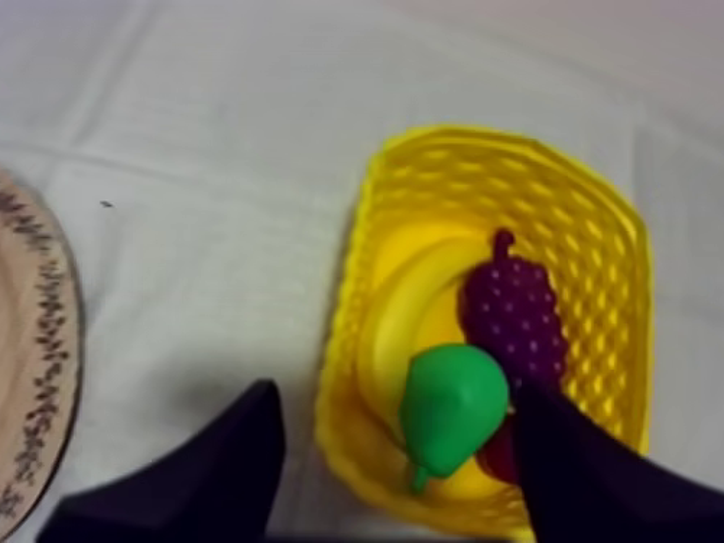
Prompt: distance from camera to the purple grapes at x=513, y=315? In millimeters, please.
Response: Approx. 337 millimeters

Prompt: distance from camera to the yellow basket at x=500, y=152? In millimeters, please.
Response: Approx. 319 millimeters

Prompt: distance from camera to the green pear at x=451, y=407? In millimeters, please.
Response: Approx. 297 millimeters

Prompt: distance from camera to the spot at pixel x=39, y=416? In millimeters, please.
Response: Approx. 303 millimeters

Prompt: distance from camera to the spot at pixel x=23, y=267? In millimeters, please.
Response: Approx. 334 millimeters

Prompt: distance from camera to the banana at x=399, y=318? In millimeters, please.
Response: Approx. 337 millimeters

